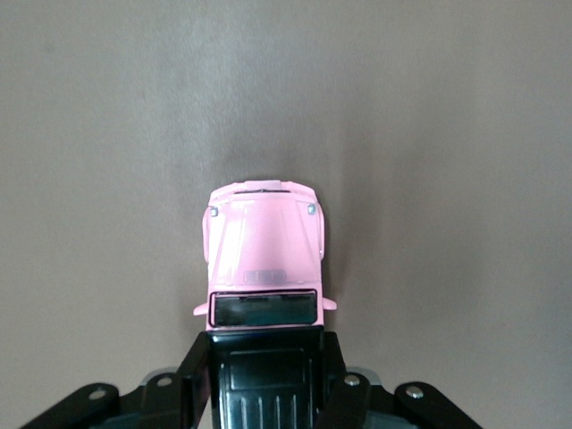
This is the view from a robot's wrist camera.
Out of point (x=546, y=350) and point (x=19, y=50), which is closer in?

point (x=19, y=50)

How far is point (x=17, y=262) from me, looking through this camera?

16.8 cm

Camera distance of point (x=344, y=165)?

15.9 cm

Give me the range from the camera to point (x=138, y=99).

15.5 cm

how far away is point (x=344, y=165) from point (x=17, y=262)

16.5 cm

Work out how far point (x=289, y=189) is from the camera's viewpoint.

15.2 cm

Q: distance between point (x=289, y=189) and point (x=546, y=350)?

15.5 cm

